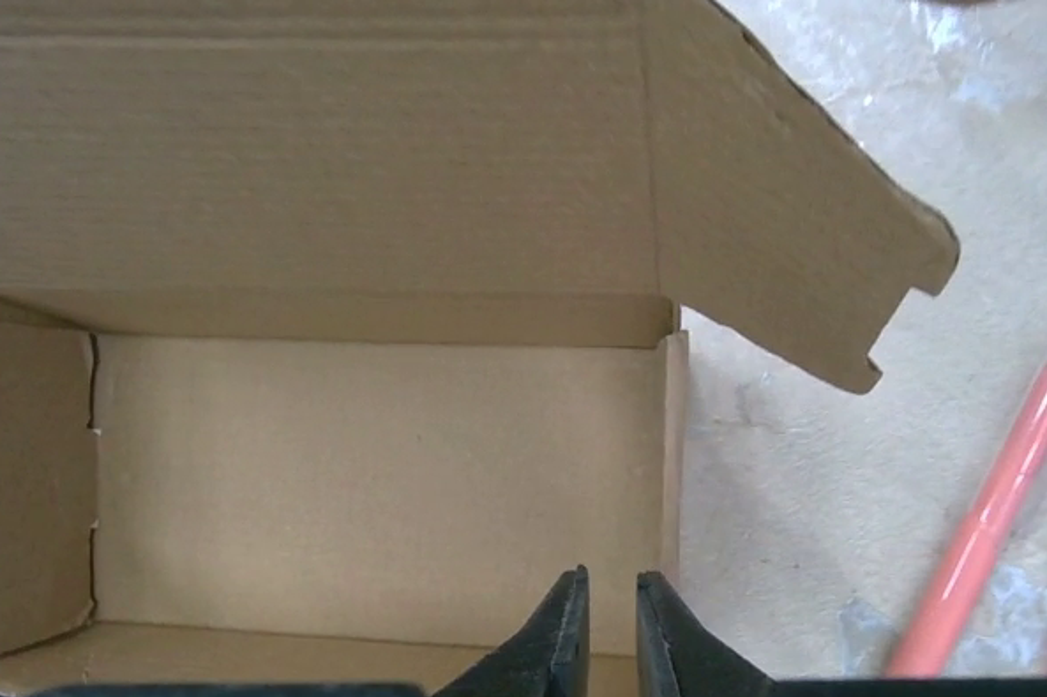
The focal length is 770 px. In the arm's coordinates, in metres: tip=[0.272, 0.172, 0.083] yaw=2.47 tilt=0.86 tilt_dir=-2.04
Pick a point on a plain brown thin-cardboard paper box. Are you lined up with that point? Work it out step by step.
Plain brown thin-cardboard paper box: at (320, 233)
Spot straight below the gripper: (669, 534)
Gap right in the image: about -0.051 m
Gap up in the image: about 0.063 m
Image right, in the arm's axes = (cos(yaw), sin(yaw)) = (cos(2.47), sin(2.47)) = (-0.783, 0.622)
Image up, in the arm's axes = (-sin(yaw), cos(yaw)) = (-0.622, -0.783)
Move = gap right * image right + gap up * image up = -0.051 * (-0.783, 0.622) + 0.063 * (-0.622, -0.783) = (0.001, -0.081) m
Goal = tip + move = (0.272, 0.172) + (0.001, -0.081) = (0.273, 0.091) m
Distance to move = sqrt(0.001^2 + (-0.081)^2) = 0.081 m
Lined up (within 0.02 m)? 0.081 >= 0.02, so no
